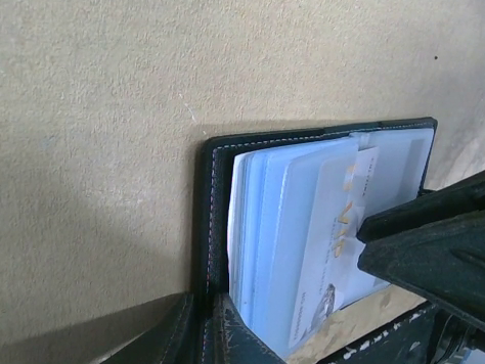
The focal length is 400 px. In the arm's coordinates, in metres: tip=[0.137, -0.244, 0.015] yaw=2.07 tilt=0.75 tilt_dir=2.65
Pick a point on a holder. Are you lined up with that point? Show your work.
Holder: at (211, 189)
Spot straight below the gripper: (204, 301)
Offset right in the picture ~ 0.001 m
Offset up in the picture ~ 0.044 m
Picture right, in the arm's axes = (cos(yaw), sin(yaw)) = (cos(2.07), sin(2.07)) = (-0.479, 0.878)
Picture up, in the arm's axes = (-sin(yaw), cos(yaw)) = (-0.878, -0.479)
Move = offset right * picture right + offset up * picture up = 0.001 * (-0.479, 0.878) + 0.044 * (-0.878, -0.479) = (-0.039, -0.020) m
Goal = tip + move = (0.137, -0.244) + (-0.039, -0.020) = (0.098, -0.264) m
Length of the move = sqrt((-0.039)**2 + (-0.020)**2) = 0.044 m
Lined up (within 0.02 m)? 0.044 >= 0.02, so no
